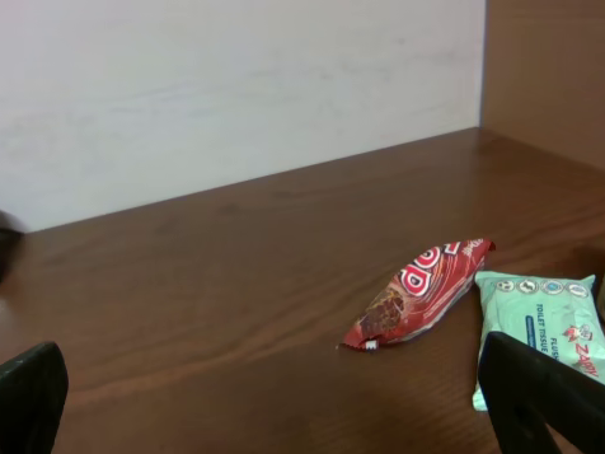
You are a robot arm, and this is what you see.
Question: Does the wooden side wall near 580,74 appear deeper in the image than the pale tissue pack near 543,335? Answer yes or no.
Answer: yes

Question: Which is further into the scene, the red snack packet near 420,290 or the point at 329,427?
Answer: My answer is the red snack packet near 420,290.

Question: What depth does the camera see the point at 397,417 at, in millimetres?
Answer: Close to 275 millimetres.

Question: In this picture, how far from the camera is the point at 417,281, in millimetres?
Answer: 365 millimetres.

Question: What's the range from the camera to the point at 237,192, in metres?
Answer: I'd say 0.598 metres.

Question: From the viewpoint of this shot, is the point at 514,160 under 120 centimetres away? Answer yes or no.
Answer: yes

